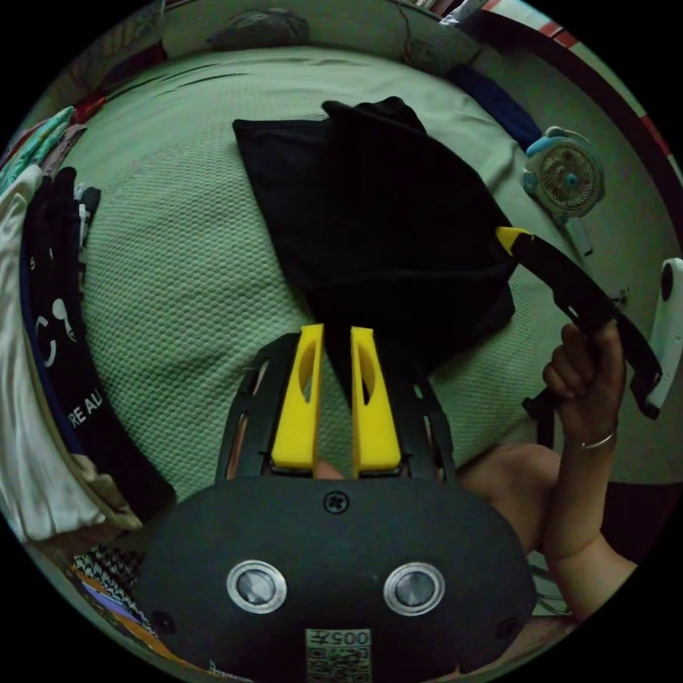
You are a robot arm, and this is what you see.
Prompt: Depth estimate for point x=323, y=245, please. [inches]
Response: 9.3 in

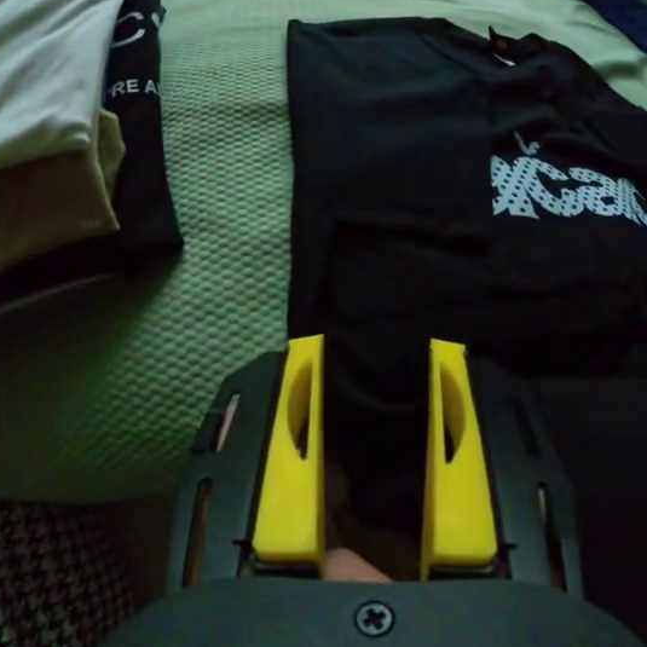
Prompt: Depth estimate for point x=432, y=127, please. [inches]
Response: 12.1 in

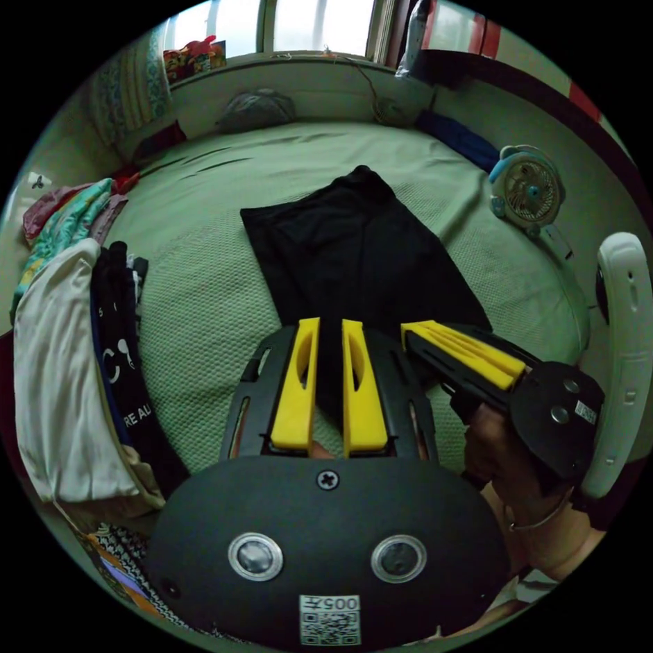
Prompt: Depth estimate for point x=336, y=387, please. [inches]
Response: 10.5 in

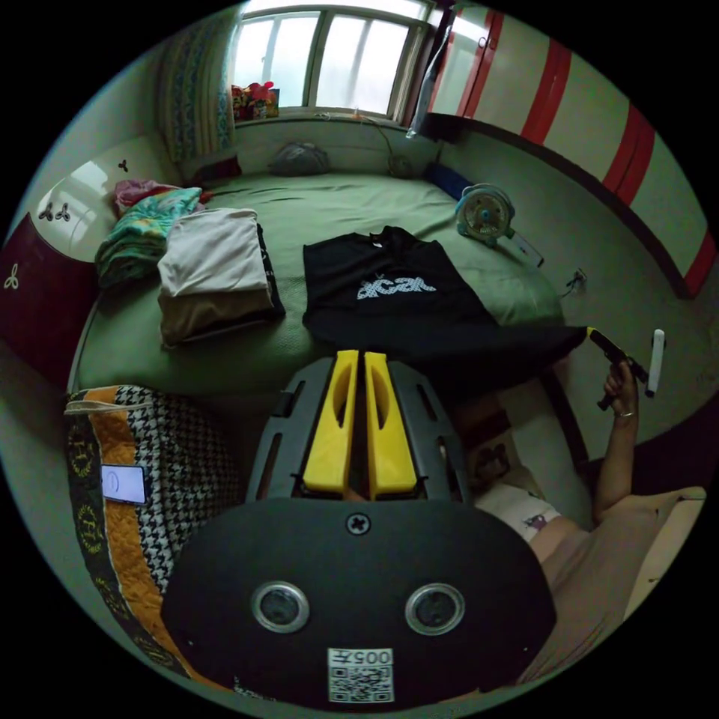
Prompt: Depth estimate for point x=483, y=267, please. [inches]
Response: 36.1 in

